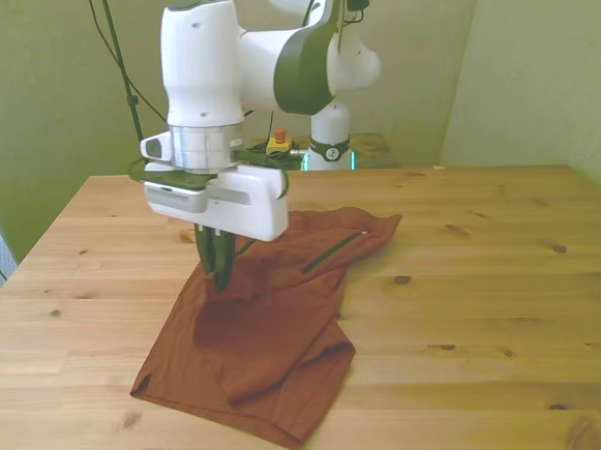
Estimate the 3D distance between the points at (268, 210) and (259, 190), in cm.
2.3
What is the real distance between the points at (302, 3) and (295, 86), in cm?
21.3
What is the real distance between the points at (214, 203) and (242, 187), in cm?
5.0
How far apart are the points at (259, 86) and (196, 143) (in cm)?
10.5
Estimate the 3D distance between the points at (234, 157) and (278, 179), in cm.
5.9
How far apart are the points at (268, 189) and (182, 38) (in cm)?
17.3
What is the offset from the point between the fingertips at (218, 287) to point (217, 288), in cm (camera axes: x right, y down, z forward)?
0.1, -0.2, -1.6
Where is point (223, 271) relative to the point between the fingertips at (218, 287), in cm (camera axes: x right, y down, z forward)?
0.9, -2.4, -2.1
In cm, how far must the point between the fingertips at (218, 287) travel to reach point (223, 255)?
6.0
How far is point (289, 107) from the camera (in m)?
0.481
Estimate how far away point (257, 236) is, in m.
0.456
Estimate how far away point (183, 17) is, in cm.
40.0
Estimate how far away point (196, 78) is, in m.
0.412
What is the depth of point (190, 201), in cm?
50.0
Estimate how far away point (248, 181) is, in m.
0.438
